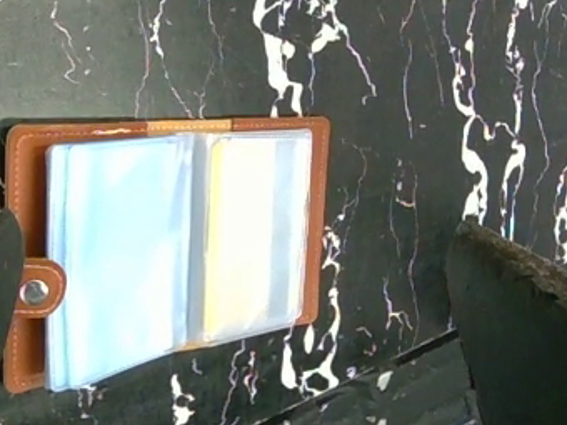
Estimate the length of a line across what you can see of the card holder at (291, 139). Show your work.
True span ~ 9.3 cm
Edge pixels: (163, 122), (168, 340)
Span in the image = sqrt((168 - 163)**2 + (340 - 122)**2) = 218 px
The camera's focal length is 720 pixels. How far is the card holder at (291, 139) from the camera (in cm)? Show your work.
Distance = focal length * true span / span in the image = 720 * 9.3 / 218 = 30.7 cm
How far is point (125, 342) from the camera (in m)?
0.29
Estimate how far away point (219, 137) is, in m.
0.31
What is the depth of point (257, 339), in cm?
35.5
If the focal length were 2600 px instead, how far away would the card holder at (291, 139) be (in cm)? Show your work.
Distance = focal length * true span / span in the image = 2600 * 9.3 / 218 = 110.9 cm
